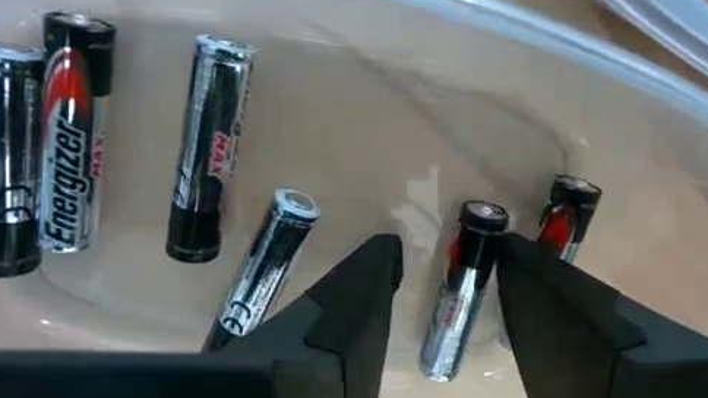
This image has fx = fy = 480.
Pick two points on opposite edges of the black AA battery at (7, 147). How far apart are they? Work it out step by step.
Real size: about 4.3 cm
Edges: (7, 46), (7, 275)
Size in the image = 275 - 46 = 229 px
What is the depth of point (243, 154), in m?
0.094
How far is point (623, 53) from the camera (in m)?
0.095
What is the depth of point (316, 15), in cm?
8.7
